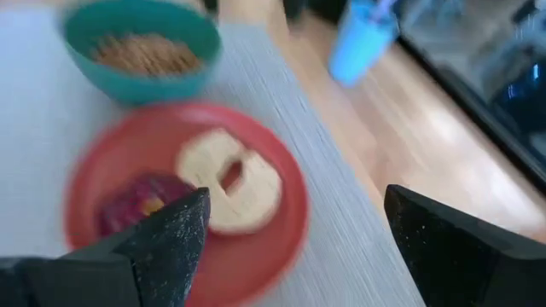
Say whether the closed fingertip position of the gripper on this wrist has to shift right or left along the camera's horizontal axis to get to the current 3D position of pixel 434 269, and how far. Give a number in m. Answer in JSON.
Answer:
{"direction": "right", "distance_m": 0.038}

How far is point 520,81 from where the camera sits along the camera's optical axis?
7.900ft

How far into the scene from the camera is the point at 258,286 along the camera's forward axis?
218 mm

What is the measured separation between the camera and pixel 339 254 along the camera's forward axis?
27.9 centimetres

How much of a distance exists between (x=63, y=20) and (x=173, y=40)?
0.378 feet

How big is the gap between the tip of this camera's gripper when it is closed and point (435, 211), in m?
0.047

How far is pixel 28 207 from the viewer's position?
0.759ft

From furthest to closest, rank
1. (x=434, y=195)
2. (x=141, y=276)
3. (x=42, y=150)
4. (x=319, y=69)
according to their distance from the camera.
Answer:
(x=319, y=69), (x=434, y=195), (x=42, y=150), (x=141, y=276)

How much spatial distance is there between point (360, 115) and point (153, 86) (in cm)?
29.6

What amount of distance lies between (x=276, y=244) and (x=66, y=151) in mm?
223

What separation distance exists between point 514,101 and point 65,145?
3.185 metres

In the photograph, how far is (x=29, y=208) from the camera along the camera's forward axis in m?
0.231

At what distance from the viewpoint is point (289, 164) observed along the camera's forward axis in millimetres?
290

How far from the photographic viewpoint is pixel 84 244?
20.6 cm

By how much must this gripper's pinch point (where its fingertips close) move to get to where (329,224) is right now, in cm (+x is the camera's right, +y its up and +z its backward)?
(5.1, -5.9, -18.7)

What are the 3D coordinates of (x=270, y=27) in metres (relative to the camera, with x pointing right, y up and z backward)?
(-0.004, 0.227, -0.501)

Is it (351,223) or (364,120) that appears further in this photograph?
(364,120)

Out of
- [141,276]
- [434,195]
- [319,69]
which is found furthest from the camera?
[319,69]

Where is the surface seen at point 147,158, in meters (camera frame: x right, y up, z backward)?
(-0.125, -0.006, -0.274)

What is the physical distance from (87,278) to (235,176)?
0.219m

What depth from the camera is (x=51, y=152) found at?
10.40 inches

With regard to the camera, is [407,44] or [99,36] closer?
[99,36]

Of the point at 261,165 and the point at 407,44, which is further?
the point at 407,44

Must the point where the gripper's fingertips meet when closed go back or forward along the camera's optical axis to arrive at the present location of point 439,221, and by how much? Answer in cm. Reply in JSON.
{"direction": "back", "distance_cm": 3.1}

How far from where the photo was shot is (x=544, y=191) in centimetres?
42.5

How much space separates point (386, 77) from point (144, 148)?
429 mm

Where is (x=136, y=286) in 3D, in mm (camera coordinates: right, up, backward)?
(-30, -30, -60)
